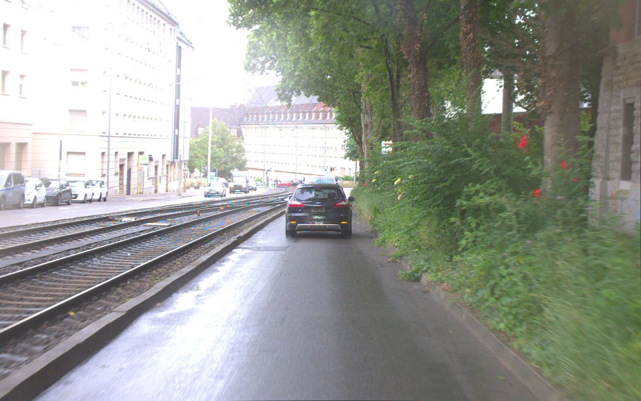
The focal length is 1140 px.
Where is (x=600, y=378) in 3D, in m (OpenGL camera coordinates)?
(1.68, -1.07, -6.80)

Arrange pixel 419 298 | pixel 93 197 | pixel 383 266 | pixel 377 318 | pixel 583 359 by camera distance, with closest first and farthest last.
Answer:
pixel 583 359, pixel 377 318, pixel 419 298, pixel 383 266, pixel 93 197

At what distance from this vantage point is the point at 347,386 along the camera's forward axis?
8.64 metres

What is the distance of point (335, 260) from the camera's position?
22.3 meters

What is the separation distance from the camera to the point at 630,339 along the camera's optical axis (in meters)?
6.84

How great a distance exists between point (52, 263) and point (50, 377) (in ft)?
40.6

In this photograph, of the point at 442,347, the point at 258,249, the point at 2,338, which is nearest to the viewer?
the point at 442,347

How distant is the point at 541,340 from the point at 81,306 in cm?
601

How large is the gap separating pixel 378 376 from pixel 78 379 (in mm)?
2353

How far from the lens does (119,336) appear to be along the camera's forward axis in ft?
35.9

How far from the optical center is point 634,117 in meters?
28.1

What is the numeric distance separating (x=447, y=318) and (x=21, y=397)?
21.0 feet

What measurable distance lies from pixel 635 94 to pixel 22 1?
49016 millimetres

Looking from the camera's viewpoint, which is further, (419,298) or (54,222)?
(54,222)

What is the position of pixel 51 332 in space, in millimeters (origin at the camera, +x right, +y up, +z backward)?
(-2762, -1404, -11856)

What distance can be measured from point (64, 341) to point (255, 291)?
5.13 meters

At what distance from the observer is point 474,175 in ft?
61.5

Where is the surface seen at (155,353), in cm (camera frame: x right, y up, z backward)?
(-147, -141, -1033)

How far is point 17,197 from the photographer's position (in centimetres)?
5199

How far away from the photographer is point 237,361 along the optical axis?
32.0 feet

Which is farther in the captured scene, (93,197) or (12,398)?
(93,197)

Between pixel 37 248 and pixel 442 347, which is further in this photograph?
pixel 37 248

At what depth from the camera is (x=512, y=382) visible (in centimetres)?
886
